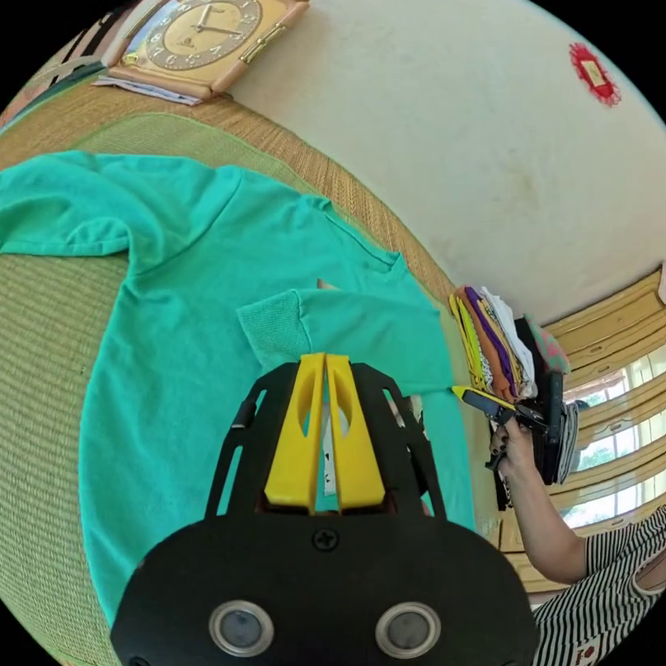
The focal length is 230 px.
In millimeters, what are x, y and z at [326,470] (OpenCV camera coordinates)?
(-6, 148, 223)

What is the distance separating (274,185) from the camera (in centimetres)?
35.5

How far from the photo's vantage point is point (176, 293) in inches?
7.66

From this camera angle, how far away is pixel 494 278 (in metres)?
1.07

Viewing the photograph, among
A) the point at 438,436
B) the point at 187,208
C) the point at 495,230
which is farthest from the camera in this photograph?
the point at 495,230

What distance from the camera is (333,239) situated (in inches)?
16.70

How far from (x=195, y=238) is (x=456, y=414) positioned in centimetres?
62.8

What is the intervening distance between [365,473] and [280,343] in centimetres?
20.9

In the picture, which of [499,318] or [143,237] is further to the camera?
[499,318]

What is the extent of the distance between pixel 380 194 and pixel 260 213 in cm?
61.2

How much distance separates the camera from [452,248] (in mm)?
940

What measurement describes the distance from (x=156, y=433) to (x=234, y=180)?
1.136 ft

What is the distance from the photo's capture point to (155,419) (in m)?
0.15

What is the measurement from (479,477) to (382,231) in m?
0.79

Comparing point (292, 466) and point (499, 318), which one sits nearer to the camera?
point (292, 466)

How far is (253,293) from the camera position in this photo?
259 mm

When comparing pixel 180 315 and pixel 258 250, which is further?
pixel 258 250

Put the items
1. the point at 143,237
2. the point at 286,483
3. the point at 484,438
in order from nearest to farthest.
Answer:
the point at 286,483, the point at 143,237, the point at 484,438

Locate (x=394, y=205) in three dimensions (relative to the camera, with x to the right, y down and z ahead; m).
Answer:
(0.227, -0.479, 0.787)

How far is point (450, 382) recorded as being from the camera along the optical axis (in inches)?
21.76

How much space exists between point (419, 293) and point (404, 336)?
8.63 inches

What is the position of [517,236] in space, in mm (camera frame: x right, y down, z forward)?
(841, -471, 826)

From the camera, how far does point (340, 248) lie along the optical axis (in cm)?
42.8
